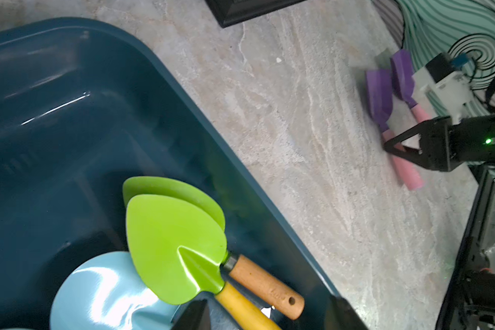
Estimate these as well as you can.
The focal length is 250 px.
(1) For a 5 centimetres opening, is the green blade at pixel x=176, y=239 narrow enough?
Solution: no
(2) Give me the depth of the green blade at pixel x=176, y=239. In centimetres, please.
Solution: 21.6 centimetres
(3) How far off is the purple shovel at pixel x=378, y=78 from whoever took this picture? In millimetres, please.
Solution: 427 millimetres
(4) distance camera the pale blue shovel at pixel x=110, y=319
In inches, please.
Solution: 7.5 inches
